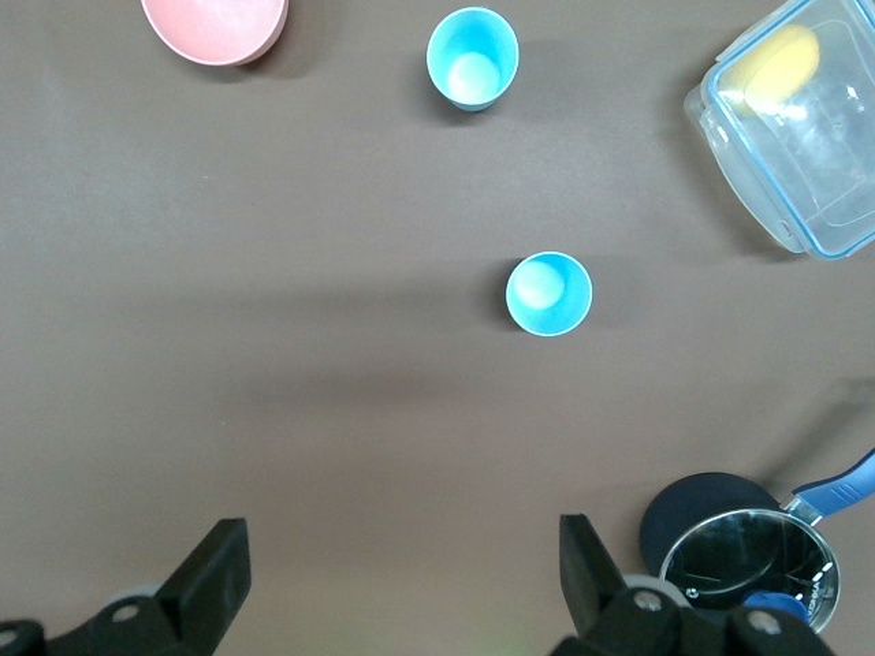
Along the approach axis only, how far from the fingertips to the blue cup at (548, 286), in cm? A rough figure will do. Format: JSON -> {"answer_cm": 38}
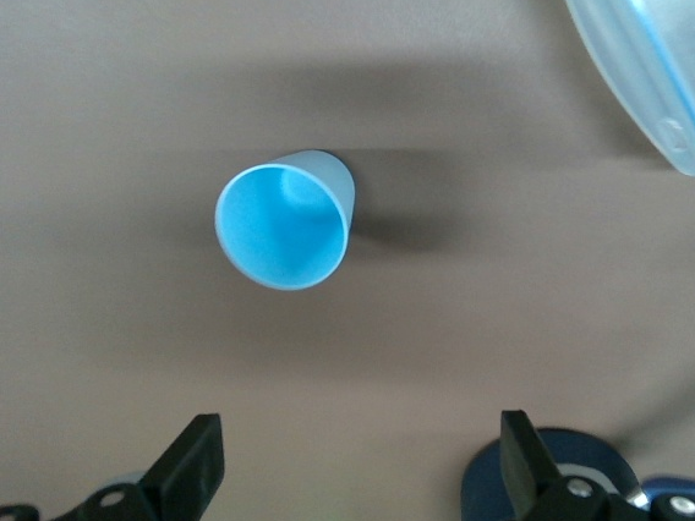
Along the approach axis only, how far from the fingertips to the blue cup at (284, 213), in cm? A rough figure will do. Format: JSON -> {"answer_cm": 18}
